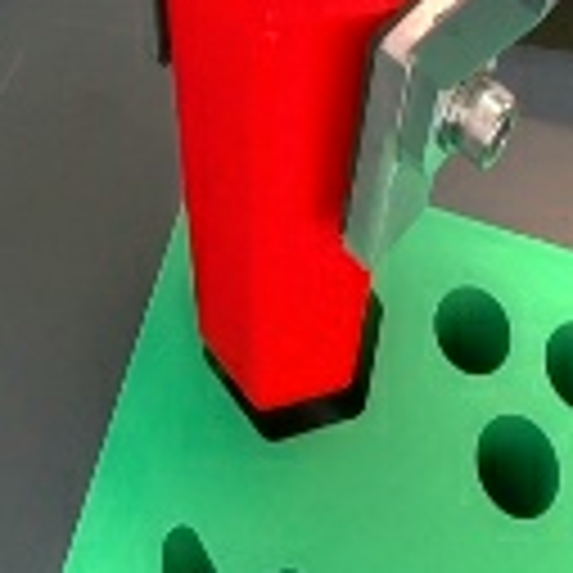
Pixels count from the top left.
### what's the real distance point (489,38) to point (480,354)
Around 14.3 cm

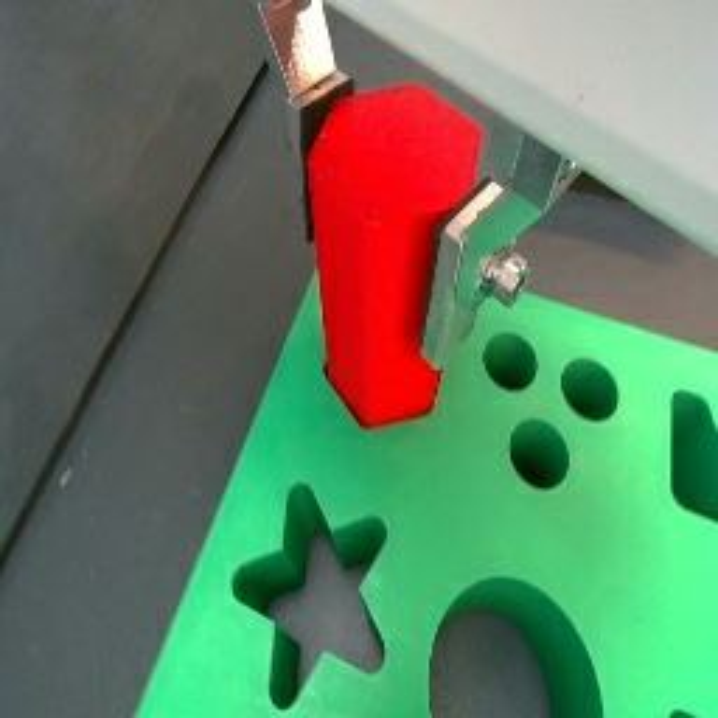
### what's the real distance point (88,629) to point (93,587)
Around 1.4 cm

